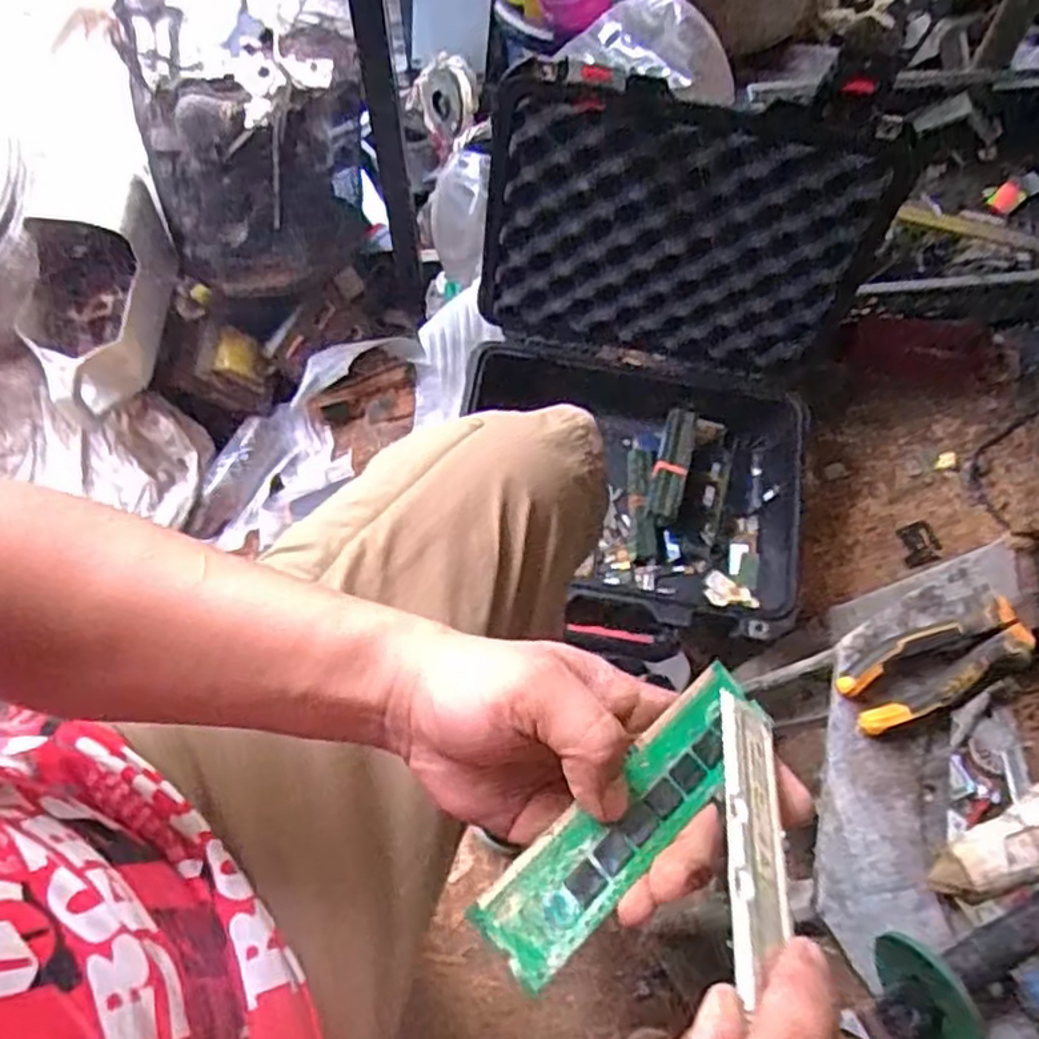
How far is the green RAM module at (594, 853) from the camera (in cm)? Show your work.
Opposite edges: (742, 691), (501, 955)
Real span ≈ 12.2 cm
Span in pixels = √((742 − 501)² + (955 − 691)²) = 357 px
Focal length ≈ 830 px
Distance = focal length × real span ÷ span in pixels = 830 × 12.2 ÷ 357 = 28.4 cm
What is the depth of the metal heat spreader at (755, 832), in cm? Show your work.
Opposite edges: (729, 691), (753, 1010)
Real span ≈ 10.3 cm
Span in pixels = √((753 − 729)² + (1010 − 691)²) = 320 px
Distance = focal length × real span ÷ span in pixels = 830 × 10.3 ÷ 320 = 26.7 cm
